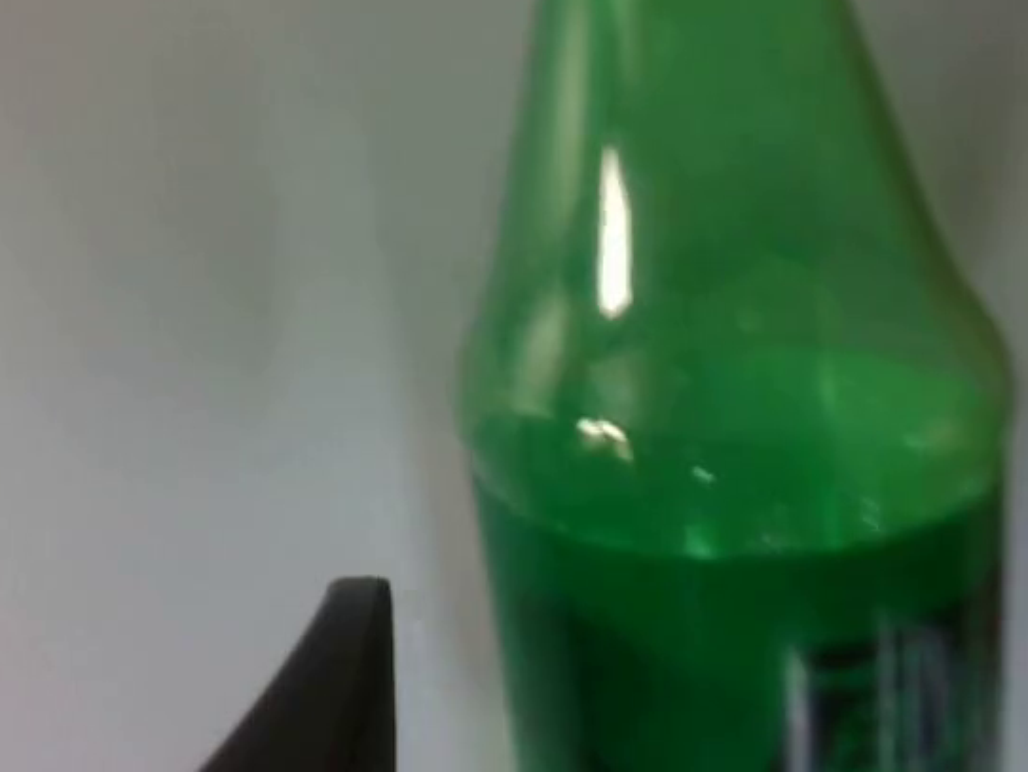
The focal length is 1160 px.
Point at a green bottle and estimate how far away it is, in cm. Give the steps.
Position in the image: (717, 207)
Opposite edges: (478, 316), (987, 316)
Apparent size = 987 - 478 = 509 px
Physical size: about 7.5 cm
Depth = focal length * physical size / apparent size = 1160 * 7.5 / 509 = 17.1 cm
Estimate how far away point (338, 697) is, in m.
0.090
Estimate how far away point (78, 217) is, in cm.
15.5
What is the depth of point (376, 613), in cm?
10.6
